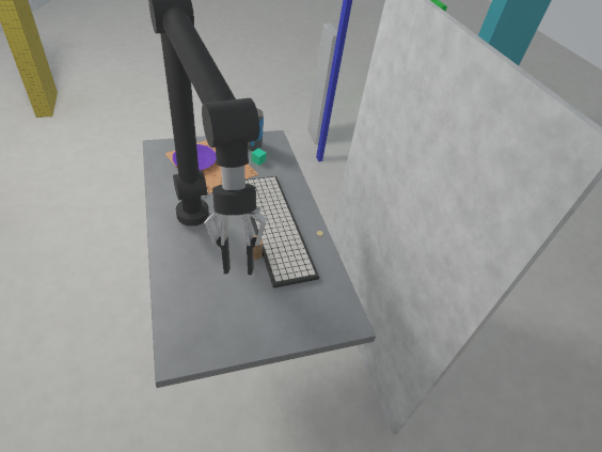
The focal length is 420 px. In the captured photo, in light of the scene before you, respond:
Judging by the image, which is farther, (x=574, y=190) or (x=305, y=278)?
(x=305, y=278)

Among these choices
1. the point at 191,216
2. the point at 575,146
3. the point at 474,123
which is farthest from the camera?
the point at 191,216

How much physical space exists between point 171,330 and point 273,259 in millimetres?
329

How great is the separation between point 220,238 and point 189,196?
0.423 meters

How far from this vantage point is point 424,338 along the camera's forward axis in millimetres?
1451

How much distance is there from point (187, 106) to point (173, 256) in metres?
0.411

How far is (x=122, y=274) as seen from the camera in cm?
218.4

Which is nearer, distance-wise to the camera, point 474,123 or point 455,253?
point 474,123

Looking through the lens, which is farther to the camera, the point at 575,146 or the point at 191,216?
the point at 191,216

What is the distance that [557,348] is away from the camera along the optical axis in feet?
7.165

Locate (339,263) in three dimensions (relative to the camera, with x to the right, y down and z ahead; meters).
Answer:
(0.110, 0.106, 1.208)

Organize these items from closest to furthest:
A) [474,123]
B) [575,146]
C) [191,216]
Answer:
[575,146], [474,123], [191,216]

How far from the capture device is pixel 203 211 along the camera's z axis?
1.241m

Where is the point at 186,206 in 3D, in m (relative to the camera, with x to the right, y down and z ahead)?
(-0.331, -0.056, 1.209)

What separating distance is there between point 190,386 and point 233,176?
1403mm

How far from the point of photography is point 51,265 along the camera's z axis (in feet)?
7.116

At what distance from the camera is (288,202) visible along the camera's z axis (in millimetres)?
1360

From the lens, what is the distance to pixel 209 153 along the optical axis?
4.819 ft

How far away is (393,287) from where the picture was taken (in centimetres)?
161.7

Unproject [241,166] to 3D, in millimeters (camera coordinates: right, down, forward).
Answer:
(-102, -103, 723)

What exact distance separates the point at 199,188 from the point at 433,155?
691mm

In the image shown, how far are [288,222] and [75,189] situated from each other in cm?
189.1

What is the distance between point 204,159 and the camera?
1.454 meters
